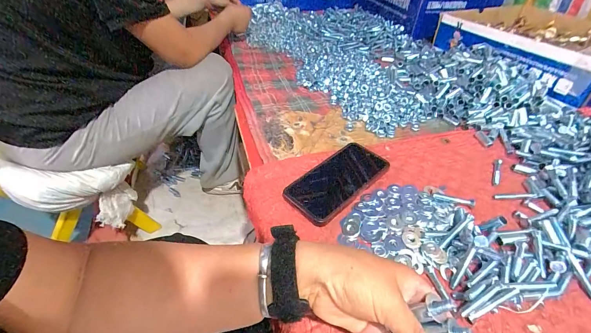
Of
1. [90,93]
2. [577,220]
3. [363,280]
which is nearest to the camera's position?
[363,280]

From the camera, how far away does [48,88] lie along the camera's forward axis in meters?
0.56

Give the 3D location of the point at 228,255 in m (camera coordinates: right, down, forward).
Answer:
(-0.057, 0.075, 0.245)

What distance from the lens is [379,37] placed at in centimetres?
90.1

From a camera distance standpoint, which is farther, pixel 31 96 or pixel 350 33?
pixel 350 33

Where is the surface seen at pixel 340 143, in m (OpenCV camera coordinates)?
(0.080, -0.041, 0.511)

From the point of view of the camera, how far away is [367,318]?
0.22 meters

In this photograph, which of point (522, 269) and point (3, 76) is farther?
point (3, 76)

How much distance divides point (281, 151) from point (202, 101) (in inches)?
12.22

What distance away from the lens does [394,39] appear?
91.7 centimetres

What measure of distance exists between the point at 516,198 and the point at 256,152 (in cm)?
40.3

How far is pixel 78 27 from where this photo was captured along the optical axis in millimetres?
538

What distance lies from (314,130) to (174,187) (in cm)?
69.9

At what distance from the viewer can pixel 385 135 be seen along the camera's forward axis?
21.00 inches

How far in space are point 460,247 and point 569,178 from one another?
0.22m

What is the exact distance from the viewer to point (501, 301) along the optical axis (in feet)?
0.98

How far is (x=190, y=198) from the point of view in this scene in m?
1.03

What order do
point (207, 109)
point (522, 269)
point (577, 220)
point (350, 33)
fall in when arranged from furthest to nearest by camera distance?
point (350, 33) > point (207, 109) > point (577, 220) > point (522, 269)

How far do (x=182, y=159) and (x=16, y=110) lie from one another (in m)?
0.57

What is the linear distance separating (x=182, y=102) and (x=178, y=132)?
104 mm

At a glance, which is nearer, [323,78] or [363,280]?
[363,280]

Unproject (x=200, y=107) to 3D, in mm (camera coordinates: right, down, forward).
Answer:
(-229, -142, 696)

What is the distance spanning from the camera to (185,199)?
3.381 ft
